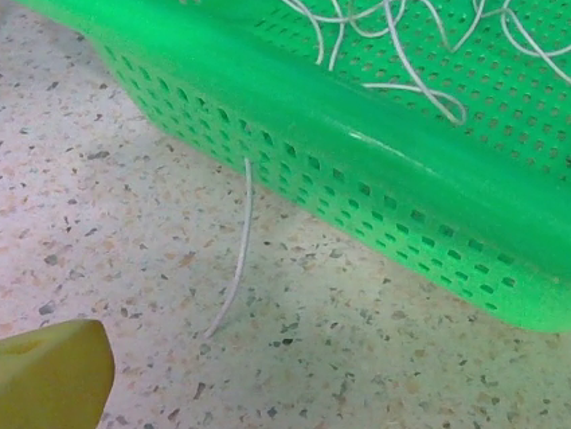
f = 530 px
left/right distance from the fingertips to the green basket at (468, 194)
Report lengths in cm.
Right: 1.6 centimeters
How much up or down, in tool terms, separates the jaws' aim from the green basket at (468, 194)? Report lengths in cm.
Up: 2.6 centimeters
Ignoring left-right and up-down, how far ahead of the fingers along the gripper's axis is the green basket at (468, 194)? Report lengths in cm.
0.9 centimeters
